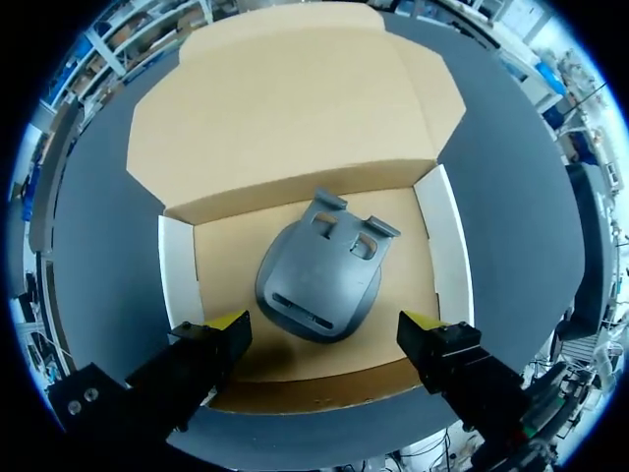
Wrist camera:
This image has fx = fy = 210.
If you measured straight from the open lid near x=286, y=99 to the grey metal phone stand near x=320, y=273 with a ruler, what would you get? 117mm
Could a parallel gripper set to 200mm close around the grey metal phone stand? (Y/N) Y
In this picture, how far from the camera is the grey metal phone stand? 134mm
